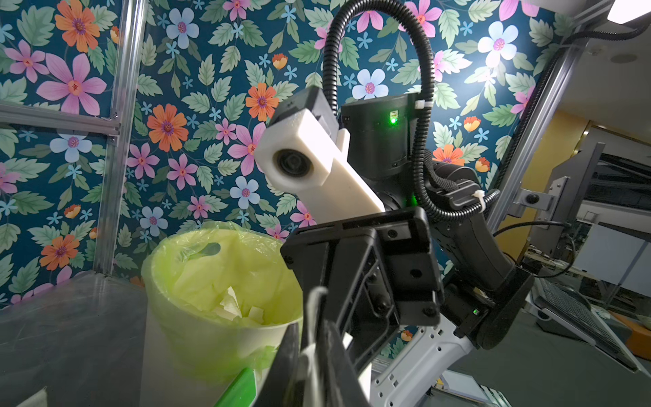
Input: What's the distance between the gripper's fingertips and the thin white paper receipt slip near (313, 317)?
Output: 16 mm
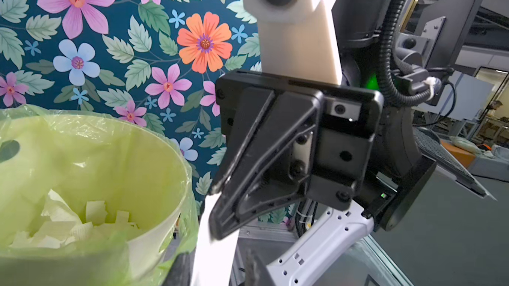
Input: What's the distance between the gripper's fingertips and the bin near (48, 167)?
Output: 397 mm
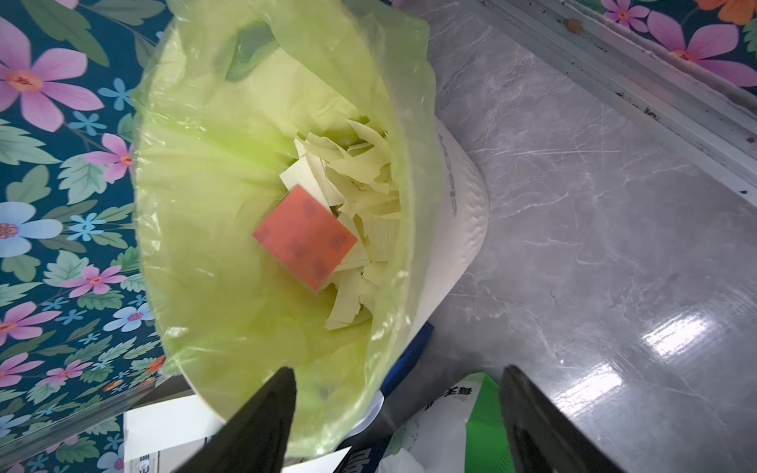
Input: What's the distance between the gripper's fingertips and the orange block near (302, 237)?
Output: 235 mm
